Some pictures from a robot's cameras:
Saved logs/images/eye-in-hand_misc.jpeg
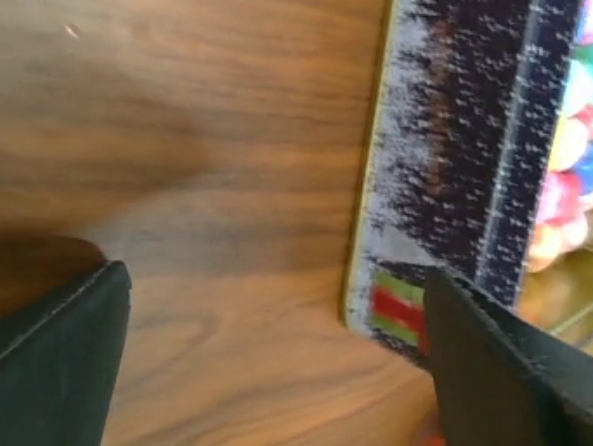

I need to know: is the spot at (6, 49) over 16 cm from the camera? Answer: no
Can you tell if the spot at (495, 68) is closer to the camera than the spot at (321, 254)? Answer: yes
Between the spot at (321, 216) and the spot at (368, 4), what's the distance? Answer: Looks like 6.2 cm.
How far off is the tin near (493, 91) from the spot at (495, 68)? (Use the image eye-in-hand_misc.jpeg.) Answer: 0.6 cm
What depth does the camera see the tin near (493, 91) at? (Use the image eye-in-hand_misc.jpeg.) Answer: About 16.9 cm from the camera.
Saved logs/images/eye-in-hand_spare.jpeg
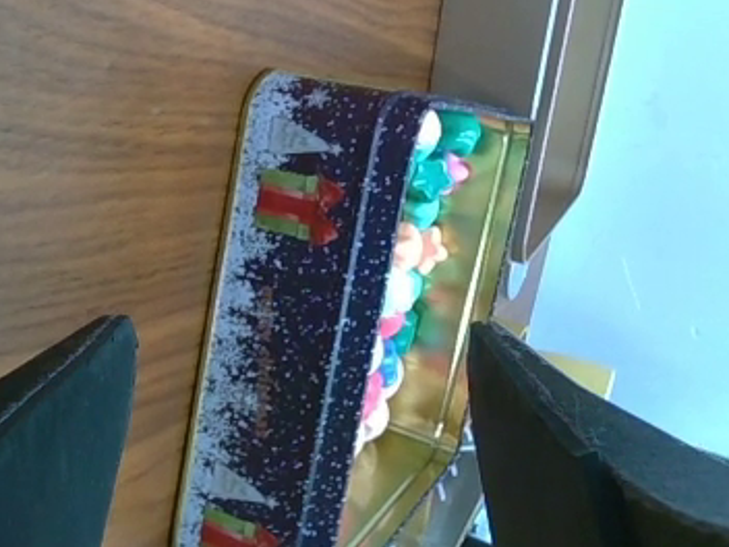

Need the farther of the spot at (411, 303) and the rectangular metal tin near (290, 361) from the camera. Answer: The spot at (411, 303) is further away.
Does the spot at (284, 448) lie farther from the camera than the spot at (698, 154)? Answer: no
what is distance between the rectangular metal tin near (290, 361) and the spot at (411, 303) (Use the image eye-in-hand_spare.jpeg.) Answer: About 14.7 cm, straight-line.
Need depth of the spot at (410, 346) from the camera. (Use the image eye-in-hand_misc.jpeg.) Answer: About 20.7 cm.
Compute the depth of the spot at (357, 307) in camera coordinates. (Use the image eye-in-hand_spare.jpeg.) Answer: Depth: 23.4 cm.
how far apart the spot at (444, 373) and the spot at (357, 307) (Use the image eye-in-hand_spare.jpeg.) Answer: Approximately 17.4 cm.
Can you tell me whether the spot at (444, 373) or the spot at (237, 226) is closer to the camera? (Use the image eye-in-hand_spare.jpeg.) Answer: The spot at (237, 226) is closest.
